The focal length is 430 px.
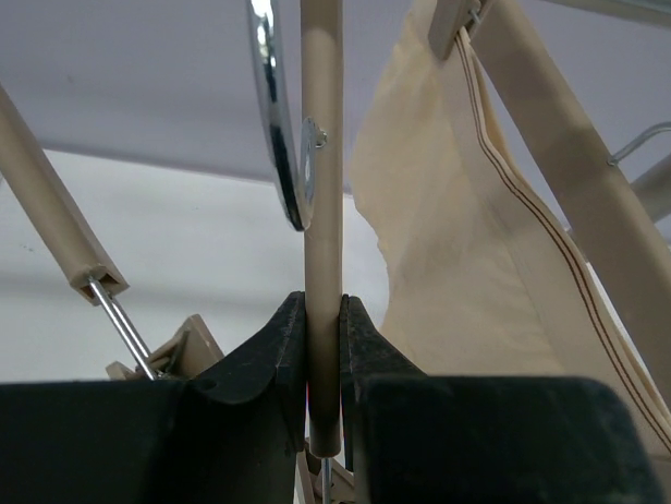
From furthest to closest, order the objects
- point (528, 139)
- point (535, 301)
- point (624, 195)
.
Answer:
point (535, 301)
point (528, 139)
point (624, 195)

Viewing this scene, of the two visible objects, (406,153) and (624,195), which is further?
(406,153)

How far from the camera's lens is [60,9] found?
357 millimetres

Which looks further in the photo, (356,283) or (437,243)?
(356,283)

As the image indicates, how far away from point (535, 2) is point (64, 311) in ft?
1.76

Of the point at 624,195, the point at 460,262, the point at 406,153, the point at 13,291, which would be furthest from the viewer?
the point at 13,291

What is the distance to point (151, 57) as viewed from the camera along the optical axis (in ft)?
1.30

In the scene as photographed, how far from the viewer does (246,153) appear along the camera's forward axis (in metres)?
0.52

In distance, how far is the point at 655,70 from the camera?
0.36 meters

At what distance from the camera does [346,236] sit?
1.826ft

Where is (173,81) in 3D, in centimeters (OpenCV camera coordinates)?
(-16.0, -16.9, 42.3)

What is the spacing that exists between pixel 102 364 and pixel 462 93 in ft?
1.44

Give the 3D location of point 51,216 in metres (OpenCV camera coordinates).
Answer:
(-0.083, -0.010, 0.125)

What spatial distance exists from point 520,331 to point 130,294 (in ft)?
1.38

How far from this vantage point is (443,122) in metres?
0.25

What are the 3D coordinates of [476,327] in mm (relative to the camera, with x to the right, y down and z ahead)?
(89, 48, 265)

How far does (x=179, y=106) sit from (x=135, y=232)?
0.16 metres

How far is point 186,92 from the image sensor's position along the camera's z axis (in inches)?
17.13

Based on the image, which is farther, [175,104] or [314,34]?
[175,104]

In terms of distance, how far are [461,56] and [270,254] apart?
0.36m

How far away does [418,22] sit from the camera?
264 millimetres

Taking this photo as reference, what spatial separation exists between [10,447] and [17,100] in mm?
563

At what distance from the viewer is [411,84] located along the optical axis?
10.96 inches
